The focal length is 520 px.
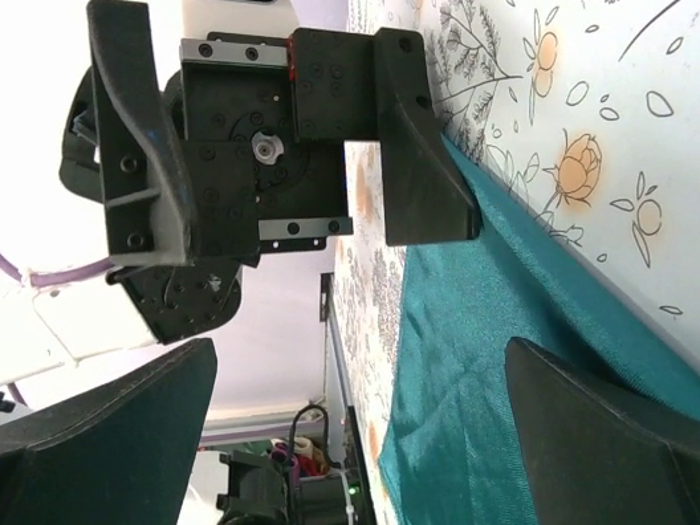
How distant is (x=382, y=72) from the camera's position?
0.238 meters

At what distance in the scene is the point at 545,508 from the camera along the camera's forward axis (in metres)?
0.113

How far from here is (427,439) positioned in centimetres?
27.0

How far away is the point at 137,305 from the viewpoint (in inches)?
12.66

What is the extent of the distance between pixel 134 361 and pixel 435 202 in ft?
2.255

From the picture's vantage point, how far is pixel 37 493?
0.226ft

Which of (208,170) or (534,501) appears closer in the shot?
(534,501)

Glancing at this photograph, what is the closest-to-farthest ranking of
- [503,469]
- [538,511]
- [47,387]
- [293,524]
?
[538,511]
[503,469]
[293,524]
[47,387]

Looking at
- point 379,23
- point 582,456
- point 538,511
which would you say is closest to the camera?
point 582,456

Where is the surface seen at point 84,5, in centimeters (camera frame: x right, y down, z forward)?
(-24.1, -23.3, 48.5)

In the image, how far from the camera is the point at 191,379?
0.128 metres

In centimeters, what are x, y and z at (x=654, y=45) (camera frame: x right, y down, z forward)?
(6.4, -4.5, 10.8)

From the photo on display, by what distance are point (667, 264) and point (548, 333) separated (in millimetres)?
44

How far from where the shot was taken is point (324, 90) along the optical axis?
0.242 meters

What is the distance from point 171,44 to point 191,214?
43.3 cm

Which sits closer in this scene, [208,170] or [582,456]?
[582,456]

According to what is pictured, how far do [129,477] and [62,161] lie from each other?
0.806 feet

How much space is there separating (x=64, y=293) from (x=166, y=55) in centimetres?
29.5

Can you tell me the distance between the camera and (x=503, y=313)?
17.8 cm

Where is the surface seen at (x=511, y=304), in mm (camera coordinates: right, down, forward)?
(53, 14, 169)

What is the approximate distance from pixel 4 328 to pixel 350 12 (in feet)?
1.187

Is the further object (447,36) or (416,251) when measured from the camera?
(416,251)

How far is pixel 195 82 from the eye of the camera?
237 millimetres
